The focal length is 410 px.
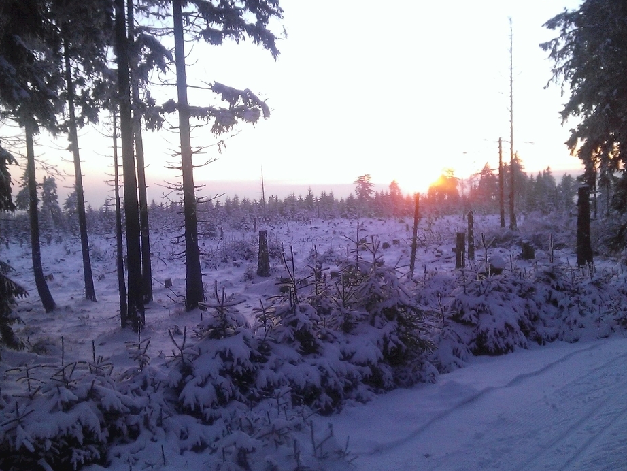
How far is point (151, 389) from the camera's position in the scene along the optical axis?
16.7 feet

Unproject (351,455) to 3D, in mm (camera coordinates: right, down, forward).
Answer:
(417, 2430, 4525)

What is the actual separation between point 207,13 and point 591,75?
1218 centimetres

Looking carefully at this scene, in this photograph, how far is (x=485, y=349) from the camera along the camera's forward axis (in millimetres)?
8371

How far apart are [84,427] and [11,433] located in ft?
2.05

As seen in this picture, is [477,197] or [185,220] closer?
[185,220]

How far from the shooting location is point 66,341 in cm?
957

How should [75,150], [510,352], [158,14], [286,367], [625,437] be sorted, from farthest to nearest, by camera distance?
[75,150] > [158,14] > [510,352] > [286,367] > [625,437]

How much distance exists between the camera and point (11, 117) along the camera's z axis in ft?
28.6

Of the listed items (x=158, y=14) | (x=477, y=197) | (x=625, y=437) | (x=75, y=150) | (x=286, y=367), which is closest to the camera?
(x=625, y=437)

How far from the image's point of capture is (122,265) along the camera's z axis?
12.1 m

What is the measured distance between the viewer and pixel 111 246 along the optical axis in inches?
1087

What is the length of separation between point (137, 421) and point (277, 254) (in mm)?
19171

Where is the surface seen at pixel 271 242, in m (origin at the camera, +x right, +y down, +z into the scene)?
(-2.67, 0.47, 26.25)

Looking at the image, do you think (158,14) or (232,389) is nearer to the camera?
(232,389)

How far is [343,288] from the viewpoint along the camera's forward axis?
7.06 meters

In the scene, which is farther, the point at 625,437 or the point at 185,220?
the point at 185,220

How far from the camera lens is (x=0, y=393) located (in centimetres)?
440

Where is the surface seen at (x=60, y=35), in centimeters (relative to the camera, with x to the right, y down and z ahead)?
(-489, -386, 799)

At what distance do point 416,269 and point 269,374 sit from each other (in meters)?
16.8

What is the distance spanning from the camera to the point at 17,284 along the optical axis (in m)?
7.28

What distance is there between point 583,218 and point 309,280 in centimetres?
1164

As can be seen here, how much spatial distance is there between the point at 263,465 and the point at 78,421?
1.94 metres
